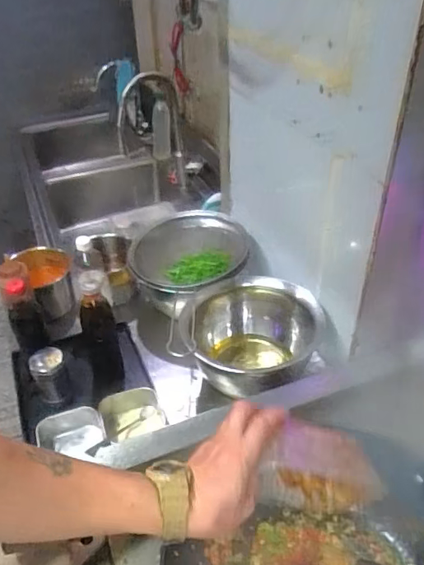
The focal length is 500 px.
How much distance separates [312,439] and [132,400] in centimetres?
44.4

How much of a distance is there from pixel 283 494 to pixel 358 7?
0.612m

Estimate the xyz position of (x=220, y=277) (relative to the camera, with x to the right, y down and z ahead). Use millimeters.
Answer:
(13, -10, 1048)

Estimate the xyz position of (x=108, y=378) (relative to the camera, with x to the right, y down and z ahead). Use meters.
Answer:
(-0.218, 0.200, 1.014)

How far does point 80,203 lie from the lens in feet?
6.636

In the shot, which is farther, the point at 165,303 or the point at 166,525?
the point at 165,303

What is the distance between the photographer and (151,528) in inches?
19.39

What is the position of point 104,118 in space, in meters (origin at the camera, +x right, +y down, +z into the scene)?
(-0.444, -0.665, 2.025)

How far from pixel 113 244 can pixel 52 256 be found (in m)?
0.155

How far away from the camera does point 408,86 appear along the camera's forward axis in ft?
2.345

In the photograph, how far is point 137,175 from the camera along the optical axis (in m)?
1.852

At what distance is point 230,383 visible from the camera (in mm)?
873

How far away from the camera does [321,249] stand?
1120 mm

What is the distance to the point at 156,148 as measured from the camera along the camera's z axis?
1.966m

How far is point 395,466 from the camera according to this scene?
669 millimetres

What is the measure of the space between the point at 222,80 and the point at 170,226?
0.595 m

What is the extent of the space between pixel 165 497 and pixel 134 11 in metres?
1.995

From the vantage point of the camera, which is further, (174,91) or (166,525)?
(174,91)

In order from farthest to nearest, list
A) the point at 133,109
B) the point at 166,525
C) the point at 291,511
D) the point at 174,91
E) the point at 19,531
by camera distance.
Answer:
1. the point at 133,109
2. the point at 174,91
3. the point at 291,511
4. the point at 166,525
5. the point at 19,531

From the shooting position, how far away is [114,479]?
0.489 m

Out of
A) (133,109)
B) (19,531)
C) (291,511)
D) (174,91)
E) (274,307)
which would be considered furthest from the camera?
(133,109)

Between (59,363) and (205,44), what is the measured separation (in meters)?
1.071

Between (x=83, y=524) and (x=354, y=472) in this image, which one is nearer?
(x=83, y=524)
